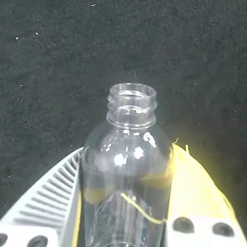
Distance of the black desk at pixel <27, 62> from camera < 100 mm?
no

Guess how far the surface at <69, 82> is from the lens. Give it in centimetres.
19 cm

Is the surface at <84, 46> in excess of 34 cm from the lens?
no

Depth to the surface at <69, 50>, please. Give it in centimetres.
19 cm

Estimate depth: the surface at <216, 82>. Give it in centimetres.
20 cm

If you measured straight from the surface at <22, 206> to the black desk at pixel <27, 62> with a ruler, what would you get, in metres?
0.14 m

